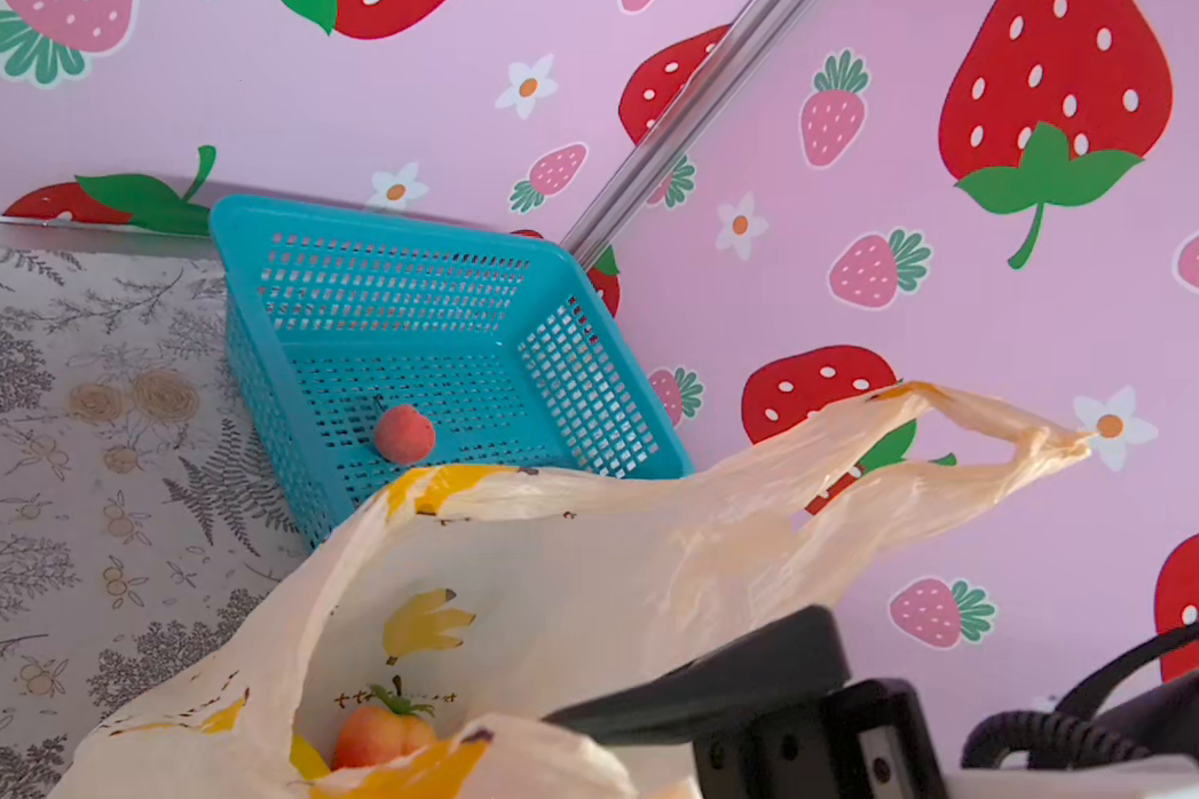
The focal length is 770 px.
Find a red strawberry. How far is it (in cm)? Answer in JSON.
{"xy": [1059, 89], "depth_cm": 63.7}
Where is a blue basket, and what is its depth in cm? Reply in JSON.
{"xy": [380, 309], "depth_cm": 64.3}
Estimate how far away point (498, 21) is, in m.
0.616
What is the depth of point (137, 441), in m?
0.485
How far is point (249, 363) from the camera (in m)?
0.513
